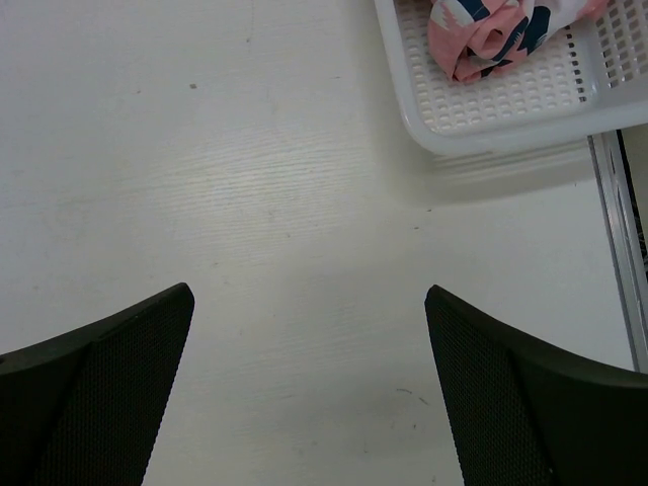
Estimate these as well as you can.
**Which side edge of the image, left or right, would the cloth at (x=480, y=37) reach first if pushed sideways along the shortest route out?**
Right.

**Swinging the camera left or right: which one points it more at the basket at (x=581, y=86)?**
Right.

**Would the basket at (x=581, y=86) have to move leftward in the picture to reach its centre?**
Yes.

